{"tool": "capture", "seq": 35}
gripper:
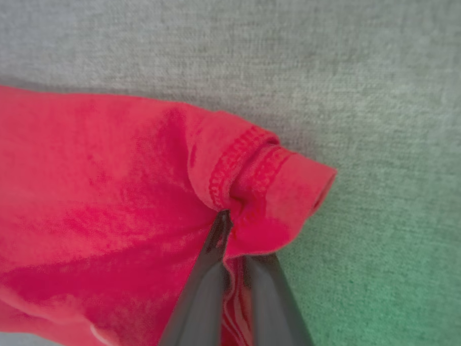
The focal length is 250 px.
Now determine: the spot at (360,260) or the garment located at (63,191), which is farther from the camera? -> The garment located at (63,191).
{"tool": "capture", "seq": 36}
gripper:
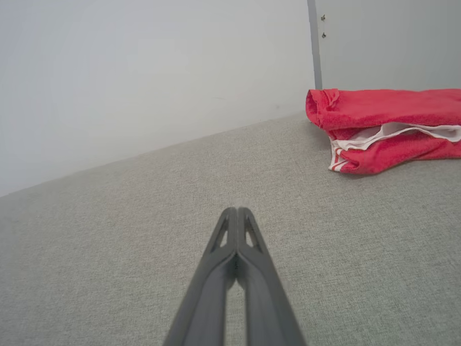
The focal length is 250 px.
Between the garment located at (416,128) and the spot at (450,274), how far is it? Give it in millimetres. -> 153 mm.
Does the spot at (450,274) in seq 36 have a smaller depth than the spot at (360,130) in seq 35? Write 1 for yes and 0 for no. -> 0
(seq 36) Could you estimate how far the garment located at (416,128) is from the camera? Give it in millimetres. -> 253 mm.
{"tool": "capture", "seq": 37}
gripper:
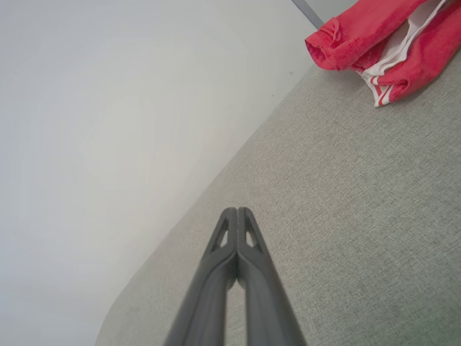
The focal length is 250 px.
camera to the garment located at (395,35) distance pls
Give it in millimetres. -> 209 mm.
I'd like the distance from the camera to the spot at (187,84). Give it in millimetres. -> 586 mm.
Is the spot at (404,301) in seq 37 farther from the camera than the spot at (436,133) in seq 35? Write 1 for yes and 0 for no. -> 1
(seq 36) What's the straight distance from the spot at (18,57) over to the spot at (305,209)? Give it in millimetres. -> 732 mm.
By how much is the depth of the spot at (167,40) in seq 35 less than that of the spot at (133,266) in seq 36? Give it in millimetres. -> 159 mm.
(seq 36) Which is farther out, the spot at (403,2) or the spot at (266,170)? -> The spot at (403,2).
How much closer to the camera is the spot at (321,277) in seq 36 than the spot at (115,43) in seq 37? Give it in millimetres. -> 339 mm.
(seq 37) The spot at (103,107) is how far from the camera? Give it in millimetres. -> 590 mm.
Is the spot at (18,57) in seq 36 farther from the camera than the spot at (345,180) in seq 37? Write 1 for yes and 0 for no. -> 1
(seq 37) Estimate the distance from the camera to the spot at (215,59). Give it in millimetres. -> 565 mm.
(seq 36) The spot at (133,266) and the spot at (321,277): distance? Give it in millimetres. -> 173 mm.
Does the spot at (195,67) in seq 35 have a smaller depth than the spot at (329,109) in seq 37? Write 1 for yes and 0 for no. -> 1
